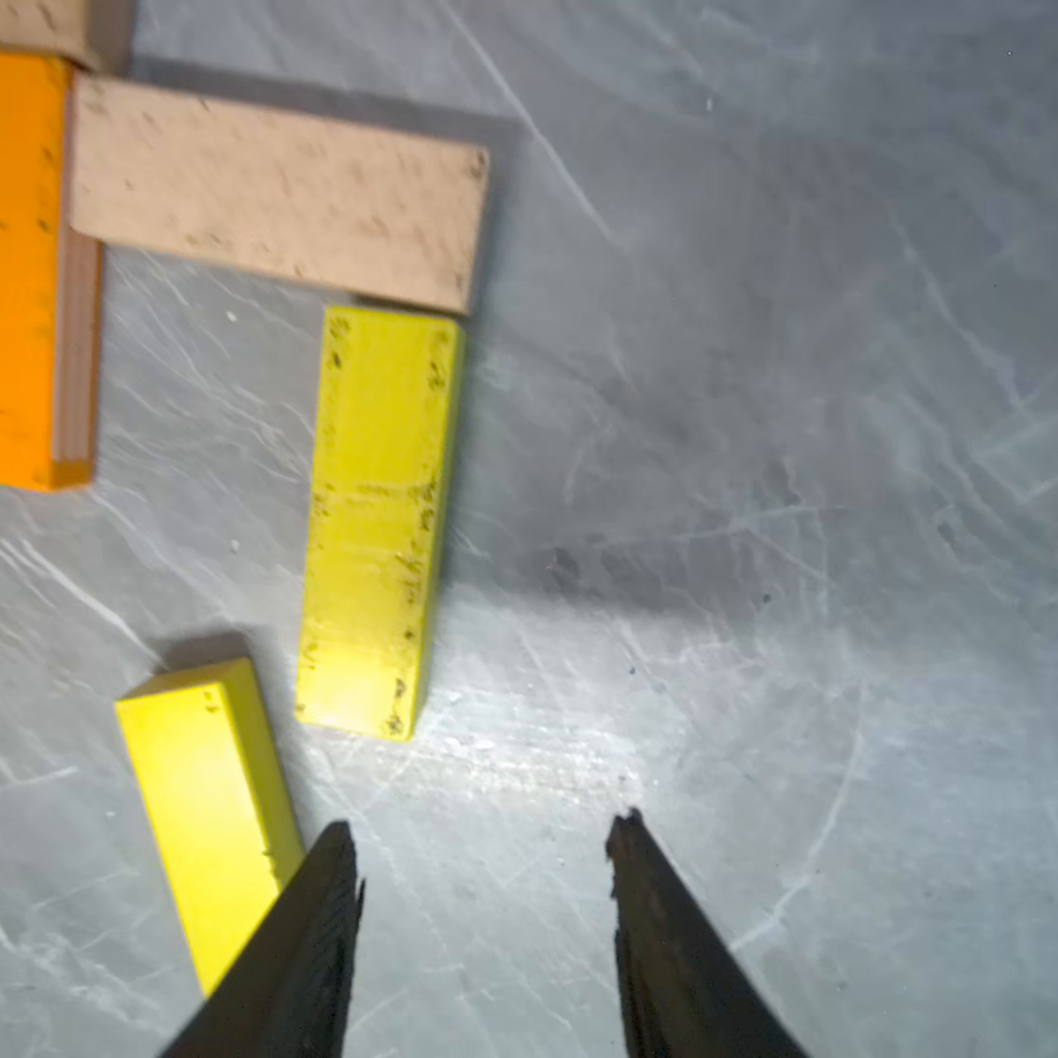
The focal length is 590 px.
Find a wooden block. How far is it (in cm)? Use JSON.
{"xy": [313, 200], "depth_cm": 12.2}
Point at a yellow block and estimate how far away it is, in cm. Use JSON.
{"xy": [390, 354], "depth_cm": 12.5}
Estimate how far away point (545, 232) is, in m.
0.13
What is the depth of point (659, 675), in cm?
14.4
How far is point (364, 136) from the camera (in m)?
0.12
